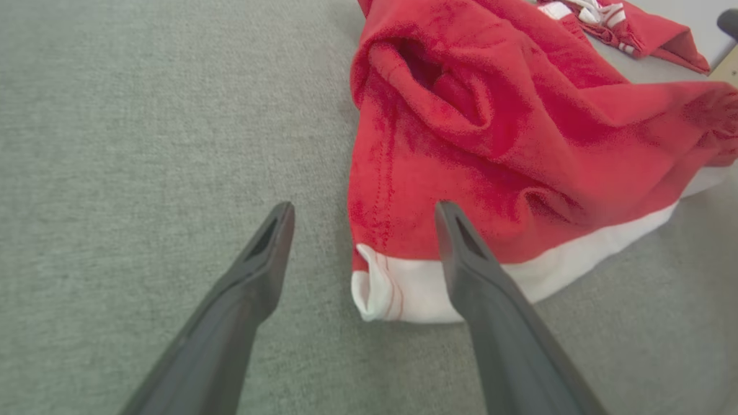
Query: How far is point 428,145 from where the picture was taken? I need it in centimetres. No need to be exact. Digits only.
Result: 17
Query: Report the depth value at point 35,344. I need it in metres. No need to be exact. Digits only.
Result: 0.10
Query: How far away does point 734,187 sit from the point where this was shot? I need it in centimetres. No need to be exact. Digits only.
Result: 27
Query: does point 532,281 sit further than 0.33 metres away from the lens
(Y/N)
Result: N
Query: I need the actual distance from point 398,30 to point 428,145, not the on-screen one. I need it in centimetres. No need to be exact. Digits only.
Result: 6
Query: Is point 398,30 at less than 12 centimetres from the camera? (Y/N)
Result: N
